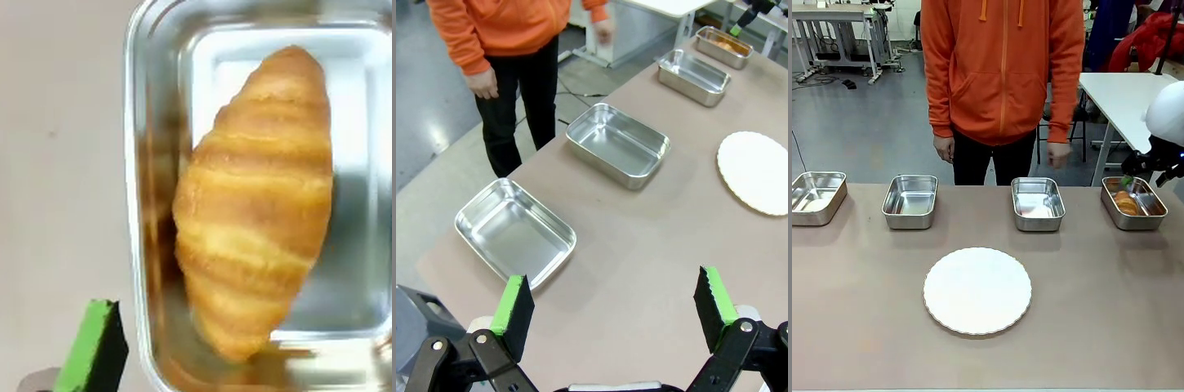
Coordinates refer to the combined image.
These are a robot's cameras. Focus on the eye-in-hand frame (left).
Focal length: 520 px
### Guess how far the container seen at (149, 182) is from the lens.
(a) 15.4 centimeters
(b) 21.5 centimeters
(b)

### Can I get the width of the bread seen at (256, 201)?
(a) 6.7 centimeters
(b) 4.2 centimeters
(a)

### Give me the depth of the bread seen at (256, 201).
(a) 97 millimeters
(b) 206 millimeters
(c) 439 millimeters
(b)

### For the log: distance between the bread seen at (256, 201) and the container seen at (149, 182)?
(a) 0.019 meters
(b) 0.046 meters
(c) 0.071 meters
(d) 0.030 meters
(b)

